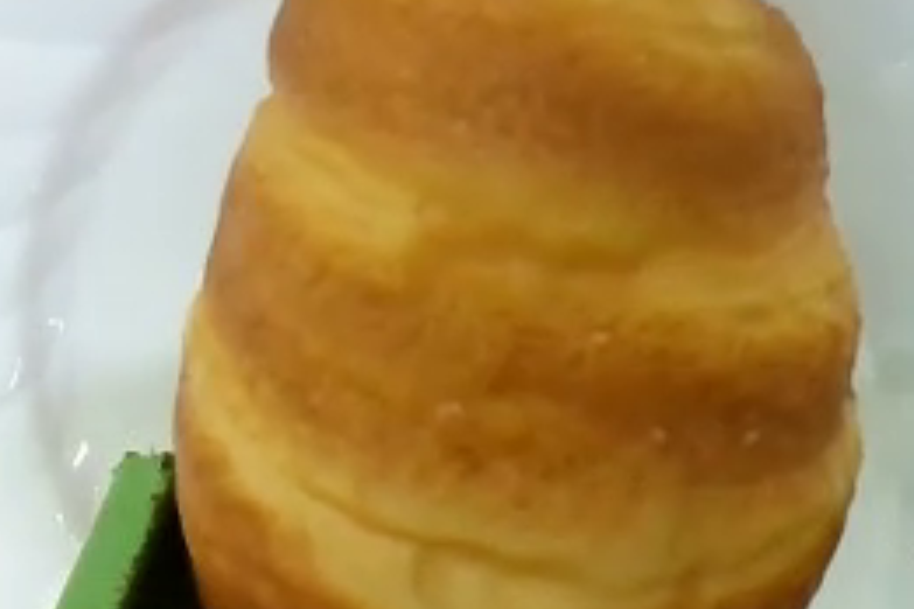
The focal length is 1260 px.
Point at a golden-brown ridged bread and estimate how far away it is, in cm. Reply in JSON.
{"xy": [516, 414], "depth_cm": 10.1}
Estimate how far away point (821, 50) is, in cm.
12.3
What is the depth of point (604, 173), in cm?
9.8
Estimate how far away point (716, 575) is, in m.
0.11
